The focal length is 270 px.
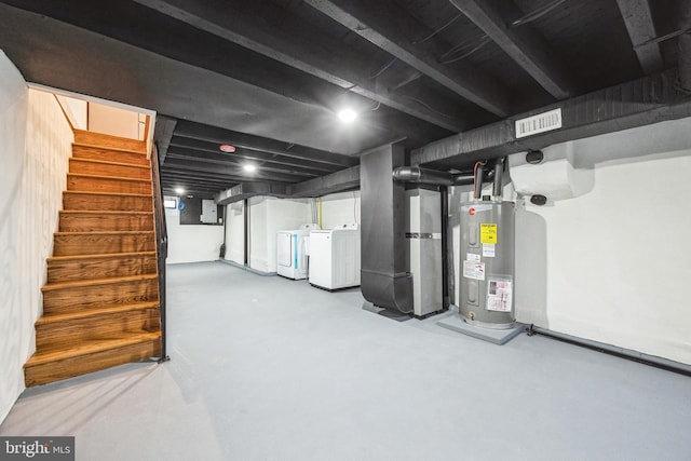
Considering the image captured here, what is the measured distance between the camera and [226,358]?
2.13m

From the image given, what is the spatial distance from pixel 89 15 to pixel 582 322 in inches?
155

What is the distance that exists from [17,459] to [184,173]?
4.66m

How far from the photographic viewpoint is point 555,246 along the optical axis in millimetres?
2594

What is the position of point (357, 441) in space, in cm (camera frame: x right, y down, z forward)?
(6, 101, 132)

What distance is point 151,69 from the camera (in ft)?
5.04

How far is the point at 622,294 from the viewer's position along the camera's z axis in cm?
225

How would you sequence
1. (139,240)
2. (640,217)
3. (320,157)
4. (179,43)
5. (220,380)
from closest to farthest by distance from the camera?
(179,43) < (220,380) < (640,217) < (139,240) < (320,157)

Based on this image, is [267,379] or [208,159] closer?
[267,379]

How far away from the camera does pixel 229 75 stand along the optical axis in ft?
5.39

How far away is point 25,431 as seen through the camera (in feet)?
4.48

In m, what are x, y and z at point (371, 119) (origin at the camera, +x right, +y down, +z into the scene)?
(0.23, -0.97, 2.39)

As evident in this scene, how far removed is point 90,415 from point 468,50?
306cm

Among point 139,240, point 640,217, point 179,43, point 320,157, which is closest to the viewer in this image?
point 179,43

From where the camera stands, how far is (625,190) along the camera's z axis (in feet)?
7.29

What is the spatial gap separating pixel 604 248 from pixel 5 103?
13.7 feet

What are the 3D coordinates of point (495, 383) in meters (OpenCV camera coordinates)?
(0.98, 1.00, 1.79)

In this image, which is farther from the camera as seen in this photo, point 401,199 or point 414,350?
point 401,199

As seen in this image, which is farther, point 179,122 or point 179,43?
point 179,122

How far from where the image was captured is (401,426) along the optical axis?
1.40 m

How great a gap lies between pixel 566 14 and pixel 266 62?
1742mm

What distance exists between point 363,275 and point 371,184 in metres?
1.10

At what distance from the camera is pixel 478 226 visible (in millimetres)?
2719
